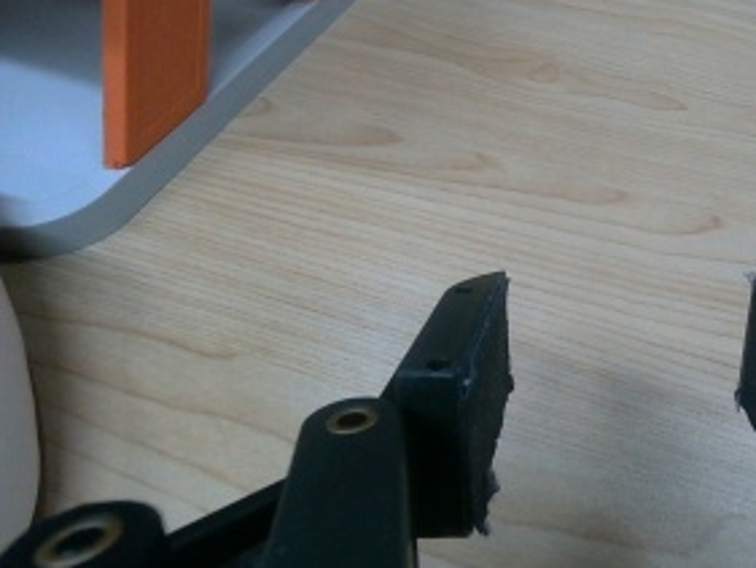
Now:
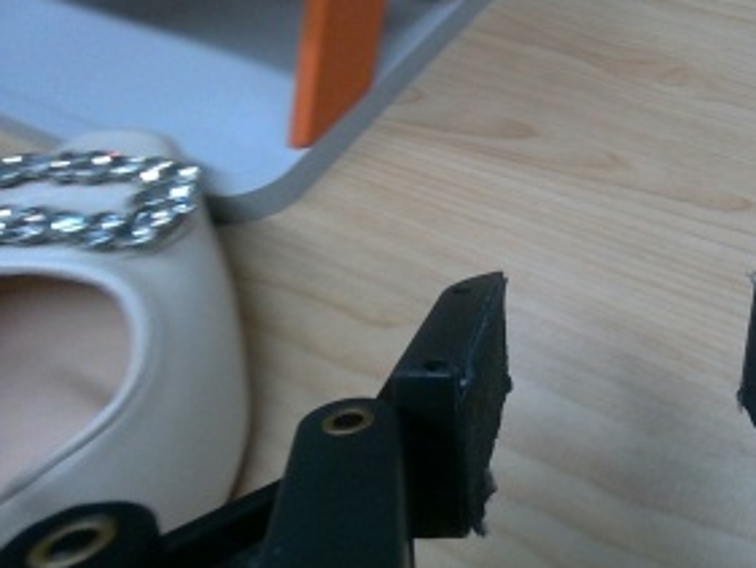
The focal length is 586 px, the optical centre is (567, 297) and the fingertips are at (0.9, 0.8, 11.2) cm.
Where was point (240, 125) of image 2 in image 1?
[41, 145]
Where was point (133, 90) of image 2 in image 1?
out of view
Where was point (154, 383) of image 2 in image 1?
out of view
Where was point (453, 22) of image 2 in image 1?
[306, 28]
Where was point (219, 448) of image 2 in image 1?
out of view
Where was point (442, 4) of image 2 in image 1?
[290, 9]
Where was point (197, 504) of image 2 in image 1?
out of view
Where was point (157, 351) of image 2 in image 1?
out of view
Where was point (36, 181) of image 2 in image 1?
out of view
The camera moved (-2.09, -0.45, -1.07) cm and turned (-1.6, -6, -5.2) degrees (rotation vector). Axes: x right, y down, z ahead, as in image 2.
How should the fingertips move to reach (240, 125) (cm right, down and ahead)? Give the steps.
In image 1: (41, 145)
Lens distortion: small
Without the rotation = (41, 145) rotated by (1.6, 6, 5.2) degrees = (154, 99)
Disparity in x = 154 - 240 = -86 px
Pixels from centre = 154 - 567 = -413 px
Depth = (focal length * move right - pixels from centre * move ahead) / disparity = (586 * (-2.09) - (-413) * (-1.07)) / (-86) = (-1224.74 - 441.91) / (-86) = -1666.65 / (-86) = 19.4 cm
Right of the camera = (x - centre x) * depth / focal length = (240 - 567) * 19.4 / 586 = -10.8 cm
Down from the camera = (y - centre y) * depth / focal length = (125 - 297) * 19.4 / 586 = -5.7 cm
Offset = (right, down, depth) - fingertips = (-10.8, -5.7, 19.4) - (0.9, 0.8, 11.2) = (-11.7, -6.5, 8.2) cm
Between the fingers? no
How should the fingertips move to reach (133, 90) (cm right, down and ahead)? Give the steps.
In image 1: out of view, so can't triangulate
Depth by eye ~ 21.0 cm
Right of the camera ~ -15.8 cm
Down from the camera ~ -7.5 cm
Offset = (right, down, depth) - fingertips = (-15.8, -7.5, 21.0) - (0.9, 0.8, 11.2) = (-16.7, -8.3, 9.8) cm
Between the fingers? no
